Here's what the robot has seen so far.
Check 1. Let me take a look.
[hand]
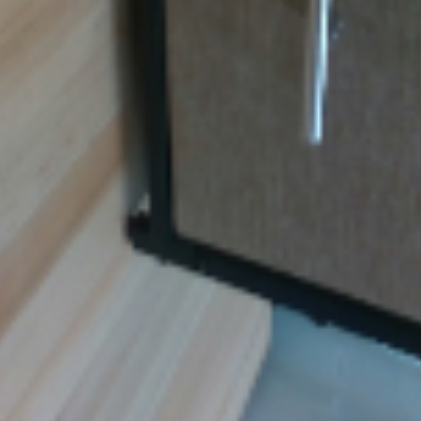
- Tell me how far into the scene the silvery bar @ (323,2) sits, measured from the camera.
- About 31.7 cm.
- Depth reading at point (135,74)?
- It's roughly 44.7 cm from the lens.
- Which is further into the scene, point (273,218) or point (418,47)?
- It's point (273,218).
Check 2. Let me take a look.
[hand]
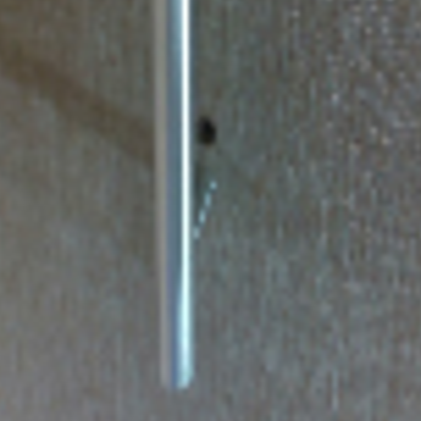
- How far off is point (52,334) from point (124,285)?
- I get 3.8 cm.
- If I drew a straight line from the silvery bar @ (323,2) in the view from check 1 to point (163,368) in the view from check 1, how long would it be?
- 31.1 cm
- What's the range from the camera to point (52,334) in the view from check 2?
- Looks like 25.8 cm.
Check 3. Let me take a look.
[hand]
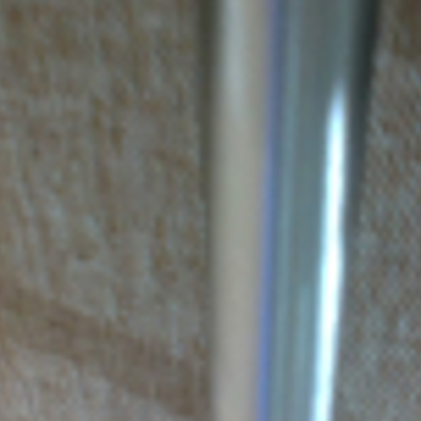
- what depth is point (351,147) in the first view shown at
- Around 36.6 cm.
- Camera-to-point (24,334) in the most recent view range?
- 10.8 cm or so.
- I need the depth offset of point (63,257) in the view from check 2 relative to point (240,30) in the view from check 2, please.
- Roughly 5.0 cm farther from the camera.
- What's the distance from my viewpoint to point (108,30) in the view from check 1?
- Depth: 41.1 cm.
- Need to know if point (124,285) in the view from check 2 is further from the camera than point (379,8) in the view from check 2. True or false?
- true
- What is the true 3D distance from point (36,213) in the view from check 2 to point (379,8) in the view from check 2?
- About 12.7 cm.
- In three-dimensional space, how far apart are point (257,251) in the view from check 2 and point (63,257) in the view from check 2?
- Close to 7.2 cm.
